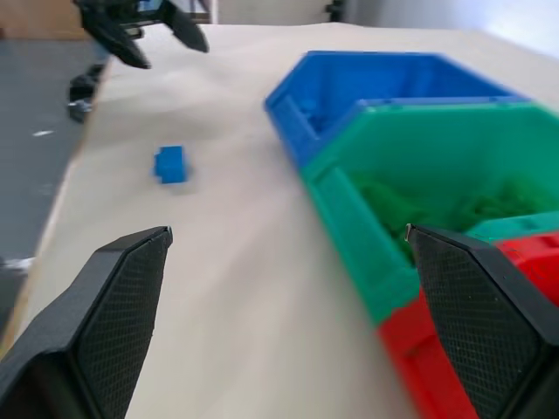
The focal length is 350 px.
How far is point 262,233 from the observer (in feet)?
0.783

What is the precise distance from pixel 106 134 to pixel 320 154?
0.693 ft

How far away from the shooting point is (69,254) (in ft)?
0.714

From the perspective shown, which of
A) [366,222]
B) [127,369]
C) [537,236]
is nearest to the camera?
[127,369]

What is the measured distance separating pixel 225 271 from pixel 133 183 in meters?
0.118

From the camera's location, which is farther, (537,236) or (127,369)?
(537,236)

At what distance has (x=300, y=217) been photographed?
253 millimetres

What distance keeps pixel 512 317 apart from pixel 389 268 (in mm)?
111

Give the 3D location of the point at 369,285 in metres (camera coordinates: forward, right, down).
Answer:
(0.176, 0.048, 0.040)

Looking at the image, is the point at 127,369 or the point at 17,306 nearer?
the point at 127,369

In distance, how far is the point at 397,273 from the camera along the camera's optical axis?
166 mm

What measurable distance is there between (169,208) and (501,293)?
22.6 cm

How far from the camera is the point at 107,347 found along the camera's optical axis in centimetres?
6.2

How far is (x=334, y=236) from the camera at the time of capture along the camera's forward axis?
8.20 inches

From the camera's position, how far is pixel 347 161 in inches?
9.00

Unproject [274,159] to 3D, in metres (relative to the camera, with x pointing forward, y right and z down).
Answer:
(0.313, 0.000, -0.045)

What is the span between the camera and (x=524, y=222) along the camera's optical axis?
14.7 centimetres

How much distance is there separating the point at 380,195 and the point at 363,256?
0.178 feet

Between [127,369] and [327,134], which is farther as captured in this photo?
[327,134]

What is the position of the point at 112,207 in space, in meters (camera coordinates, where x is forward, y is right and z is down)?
(0.252, -0.120, -0.001)

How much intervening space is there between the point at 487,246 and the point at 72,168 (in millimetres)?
294

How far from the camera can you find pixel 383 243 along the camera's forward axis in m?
0.179

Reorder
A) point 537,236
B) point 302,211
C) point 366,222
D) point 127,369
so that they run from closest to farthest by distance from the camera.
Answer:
point 127,369 → point 537,236 → point 366,222 → point 302,211
